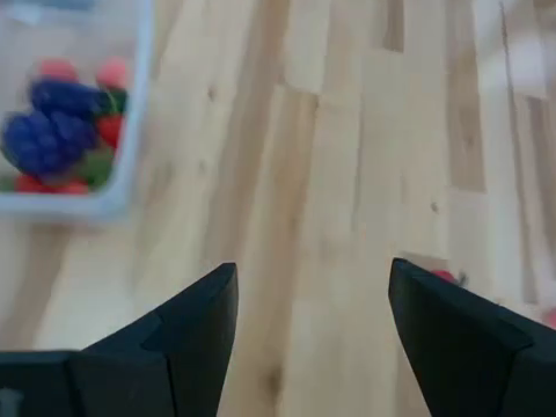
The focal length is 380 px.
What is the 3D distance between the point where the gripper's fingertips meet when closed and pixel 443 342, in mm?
41

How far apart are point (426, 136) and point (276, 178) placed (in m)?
0.165

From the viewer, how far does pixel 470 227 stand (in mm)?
349

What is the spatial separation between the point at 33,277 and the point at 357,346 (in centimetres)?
24.8

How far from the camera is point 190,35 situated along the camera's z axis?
1.221 ft

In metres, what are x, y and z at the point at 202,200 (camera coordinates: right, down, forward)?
(-0.063, -0.006, 0.313)

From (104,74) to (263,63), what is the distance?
0.149 metres

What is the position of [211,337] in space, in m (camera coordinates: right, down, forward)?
(-0.014, 0.027, 0.079)

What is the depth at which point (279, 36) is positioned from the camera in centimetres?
39.2

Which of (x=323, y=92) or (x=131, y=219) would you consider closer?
(x=131, y=219)

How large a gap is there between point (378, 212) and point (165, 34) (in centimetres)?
26.8

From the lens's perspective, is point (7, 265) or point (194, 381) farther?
point (7, 265)

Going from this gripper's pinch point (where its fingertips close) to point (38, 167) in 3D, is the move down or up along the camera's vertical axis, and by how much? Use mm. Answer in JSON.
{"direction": "up", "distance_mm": 49}

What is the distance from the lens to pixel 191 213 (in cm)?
30.8

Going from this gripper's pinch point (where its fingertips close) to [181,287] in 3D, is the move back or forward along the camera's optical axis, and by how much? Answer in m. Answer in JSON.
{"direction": "forward", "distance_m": 0.176}

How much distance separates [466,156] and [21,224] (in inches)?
15.81

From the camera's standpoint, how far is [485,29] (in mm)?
453

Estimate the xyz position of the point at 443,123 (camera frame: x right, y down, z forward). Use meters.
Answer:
(0.171, -0.088, 0.388)

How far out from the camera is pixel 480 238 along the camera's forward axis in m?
0.347

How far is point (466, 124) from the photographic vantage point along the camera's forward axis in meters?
0.393

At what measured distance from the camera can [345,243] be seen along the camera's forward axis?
1.055ft

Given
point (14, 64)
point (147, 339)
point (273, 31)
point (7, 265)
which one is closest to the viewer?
point (147, 339)

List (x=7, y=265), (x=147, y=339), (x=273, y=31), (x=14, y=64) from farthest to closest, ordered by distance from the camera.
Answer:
(x=273, y=31), (x=14, y=64), (x=7, y=265), (x=147, y=339)

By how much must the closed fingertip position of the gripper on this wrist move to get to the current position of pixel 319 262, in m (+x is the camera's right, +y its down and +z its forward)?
(0.024, 0.025, 0.203)

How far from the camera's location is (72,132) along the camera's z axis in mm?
267

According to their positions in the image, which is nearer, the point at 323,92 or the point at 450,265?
the point at 450,265

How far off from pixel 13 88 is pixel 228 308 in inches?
13.29
